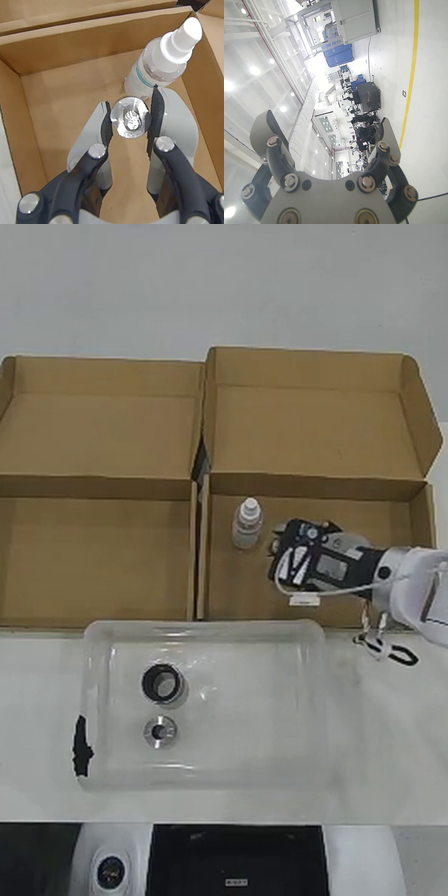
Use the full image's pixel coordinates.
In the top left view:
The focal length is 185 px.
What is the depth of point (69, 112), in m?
0.222
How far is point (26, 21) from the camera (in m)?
0.166
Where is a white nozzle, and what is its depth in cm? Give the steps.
Location: (183, 39)
Edge pixels: (167, 58), (201, 26)
Apparent span = √((201 - 167)² + (58 - 26)²) = 47 px
Actual span ≈ 3.2 cm
Depth = focal length · actual span / apparent span = 185 · 3.2 / 47 = 12.6 cm
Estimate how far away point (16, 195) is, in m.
0.127
